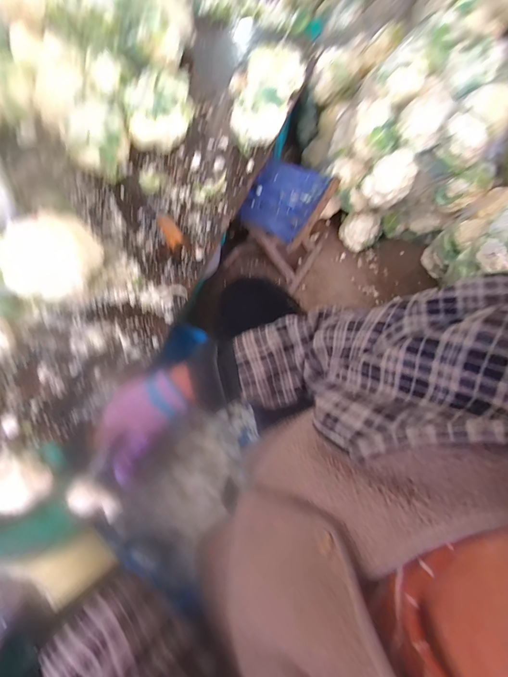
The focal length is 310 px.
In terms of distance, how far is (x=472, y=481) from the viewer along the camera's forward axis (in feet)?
0.60

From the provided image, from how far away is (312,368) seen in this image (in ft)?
1.34

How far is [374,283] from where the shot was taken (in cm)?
112.9

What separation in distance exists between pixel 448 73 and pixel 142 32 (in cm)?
91.3

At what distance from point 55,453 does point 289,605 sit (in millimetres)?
328

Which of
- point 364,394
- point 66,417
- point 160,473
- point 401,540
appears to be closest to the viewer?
point 401,540

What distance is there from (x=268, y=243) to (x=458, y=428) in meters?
0.91

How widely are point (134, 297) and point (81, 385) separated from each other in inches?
7.72

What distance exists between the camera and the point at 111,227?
2.369ft

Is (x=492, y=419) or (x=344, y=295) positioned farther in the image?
(x=344, y=295)

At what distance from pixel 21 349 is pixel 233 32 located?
5.966 ft

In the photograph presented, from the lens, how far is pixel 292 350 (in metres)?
0.44

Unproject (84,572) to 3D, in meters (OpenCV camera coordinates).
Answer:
(-0.177, 0.246, 0.330)

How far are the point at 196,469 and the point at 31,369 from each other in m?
0.43

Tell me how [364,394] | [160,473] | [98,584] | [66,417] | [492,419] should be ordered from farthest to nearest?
[160,473] > [66,417] > [98,584] > [364,394] > [492,419]

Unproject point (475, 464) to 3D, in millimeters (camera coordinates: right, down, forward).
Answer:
(129, 73, 183)

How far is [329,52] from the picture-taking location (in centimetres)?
114.2

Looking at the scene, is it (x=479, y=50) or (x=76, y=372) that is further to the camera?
(x=479, y=50)

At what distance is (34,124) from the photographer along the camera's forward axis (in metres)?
0.84

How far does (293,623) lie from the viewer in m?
0.21

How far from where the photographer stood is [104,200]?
0.77 metres

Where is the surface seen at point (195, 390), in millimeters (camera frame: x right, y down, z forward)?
(-79, 70, 424)

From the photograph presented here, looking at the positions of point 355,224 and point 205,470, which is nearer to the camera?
point 205,470
